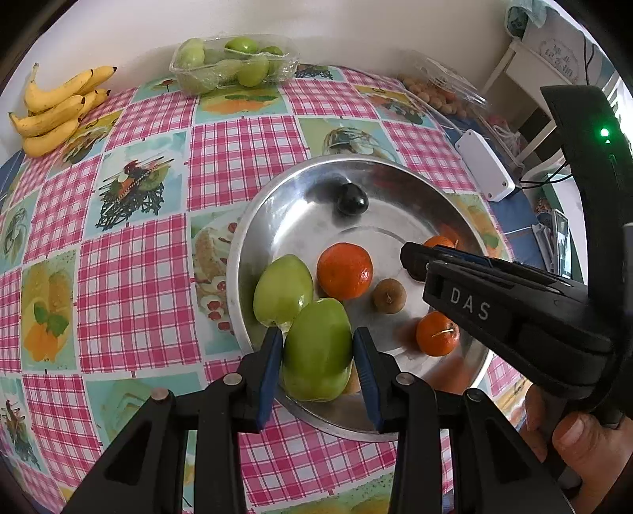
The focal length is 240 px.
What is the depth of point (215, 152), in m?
0.21
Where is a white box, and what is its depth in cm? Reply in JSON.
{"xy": [485, 166], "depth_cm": 26.9}
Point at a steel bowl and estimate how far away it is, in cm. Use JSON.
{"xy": [253, 222], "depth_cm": 15.9}
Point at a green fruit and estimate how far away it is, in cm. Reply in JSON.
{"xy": [318, 350], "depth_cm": 10.7}
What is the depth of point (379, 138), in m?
0.27
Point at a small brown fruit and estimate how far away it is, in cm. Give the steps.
Location: (390, 295)
Edges: (388, 278), (388, 314)
Span in the image = 314 - 278 = 36 px
Real span ≈ 2.6 cm
Depth = focal length * real span / span in the image = 240 * 2.6 / 36 = 17.3 cm
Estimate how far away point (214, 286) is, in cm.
16.9
